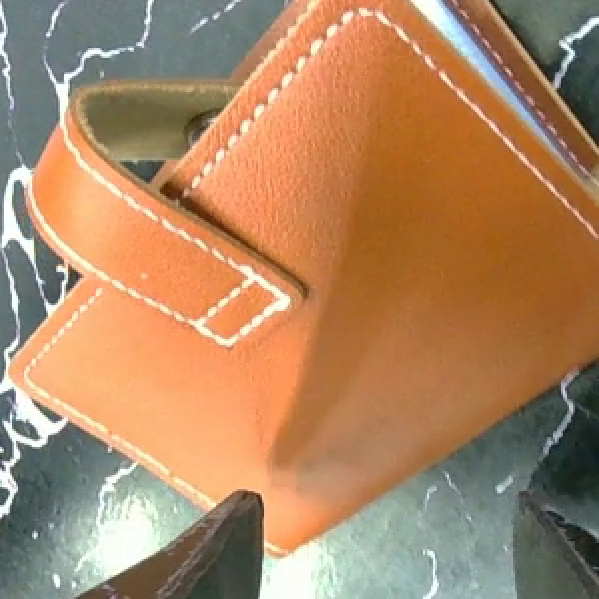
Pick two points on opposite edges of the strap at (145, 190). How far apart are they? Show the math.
Actual span ≈ 3.7 cm
Edges: (110, 83), (192, 329)
Apparent span = √((192 − 110)² + (329 − 83)²) = 259 px
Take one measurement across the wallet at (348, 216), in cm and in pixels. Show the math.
Actual span ≈ 10.6 cm
Edges: (53, 409), (550, 85)
Apparent span = √((550 − 53)² + (409 − 85)²) = 593 px
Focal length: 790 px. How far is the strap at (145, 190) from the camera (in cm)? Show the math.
Depth = focal length × actual span ÷ apparent span = 790 × 3.7 ÷ 259 = 11.3 cm
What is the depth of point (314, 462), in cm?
14.9
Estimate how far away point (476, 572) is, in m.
0.168
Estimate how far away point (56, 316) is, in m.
0.132
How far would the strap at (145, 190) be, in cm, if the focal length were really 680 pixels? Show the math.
Depth = focal length × actual span ÷ apparent span = 680 × 3.7 ÷ 259 = 9.7 cm
